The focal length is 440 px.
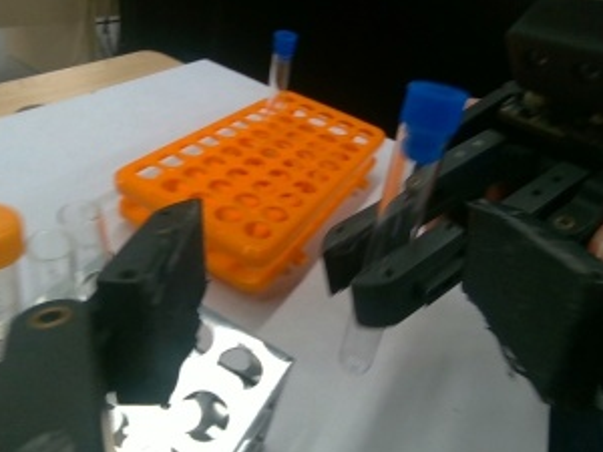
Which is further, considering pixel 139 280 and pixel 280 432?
pixel 280 432

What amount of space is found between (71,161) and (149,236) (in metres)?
0.33

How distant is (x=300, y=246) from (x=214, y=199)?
71 millimetres

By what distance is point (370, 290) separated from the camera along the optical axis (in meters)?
0.13

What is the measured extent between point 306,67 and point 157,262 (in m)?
1.21

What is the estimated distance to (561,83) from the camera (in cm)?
16.4

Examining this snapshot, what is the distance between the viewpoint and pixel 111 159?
1.245 ft

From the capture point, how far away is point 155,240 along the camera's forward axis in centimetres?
8.0

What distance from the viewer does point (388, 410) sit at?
0.831ft

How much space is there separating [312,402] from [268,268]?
0.09 m

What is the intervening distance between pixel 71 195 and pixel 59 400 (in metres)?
0.32

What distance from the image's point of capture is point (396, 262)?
0.435 ft

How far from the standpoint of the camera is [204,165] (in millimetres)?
318

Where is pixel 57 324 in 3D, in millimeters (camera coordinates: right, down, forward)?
(-37, 15, 65)

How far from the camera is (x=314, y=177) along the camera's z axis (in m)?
0.35

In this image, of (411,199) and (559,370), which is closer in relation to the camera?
(559,370)

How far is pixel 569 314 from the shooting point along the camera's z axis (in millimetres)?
72

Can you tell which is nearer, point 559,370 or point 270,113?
point 559,370

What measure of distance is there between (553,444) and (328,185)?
21.8cm

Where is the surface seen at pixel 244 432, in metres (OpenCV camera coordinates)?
(-0.020, 0.072, 0.151)

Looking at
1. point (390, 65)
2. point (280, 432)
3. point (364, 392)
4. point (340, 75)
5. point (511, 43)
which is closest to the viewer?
point (511, 43)

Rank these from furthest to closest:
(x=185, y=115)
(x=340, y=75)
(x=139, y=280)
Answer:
(x=340, y=75) > (x=185, y=115) > (x=139, y=280)

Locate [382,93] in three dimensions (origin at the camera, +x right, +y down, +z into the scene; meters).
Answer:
(0.205, -0.337, 1.109)
